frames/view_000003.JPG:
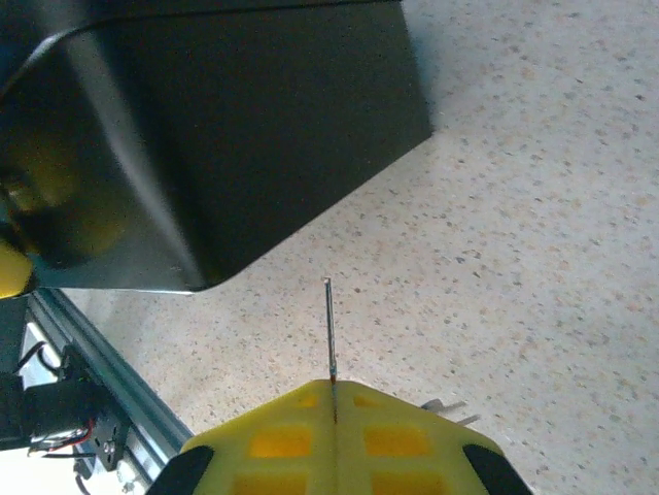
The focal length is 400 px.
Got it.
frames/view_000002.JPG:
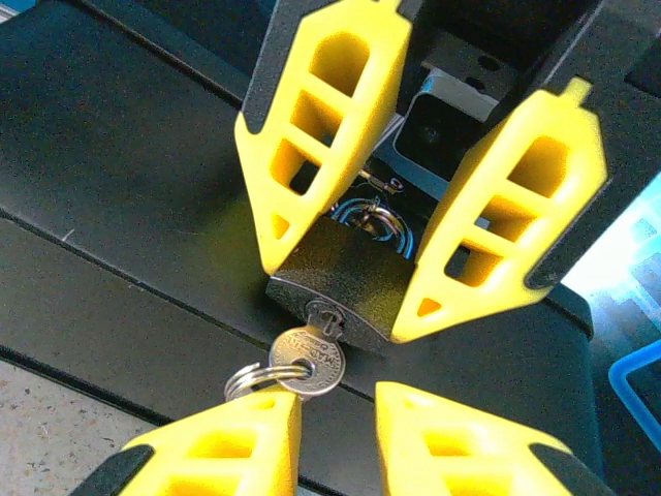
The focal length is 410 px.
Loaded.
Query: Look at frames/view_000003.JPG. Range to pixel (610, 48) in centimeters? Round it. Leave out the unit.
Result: 18
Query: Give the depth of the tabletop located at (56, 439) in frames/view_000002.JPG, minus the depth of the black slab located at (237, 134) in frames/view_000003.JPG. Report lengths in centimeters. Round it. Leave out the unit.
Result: 9
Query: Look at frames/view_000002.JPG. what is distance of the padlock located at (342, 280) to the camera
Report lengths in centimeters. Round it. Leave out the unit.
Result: 10
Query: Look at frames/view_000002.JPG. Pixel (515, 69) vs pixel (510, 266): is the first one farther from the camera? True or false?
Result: True
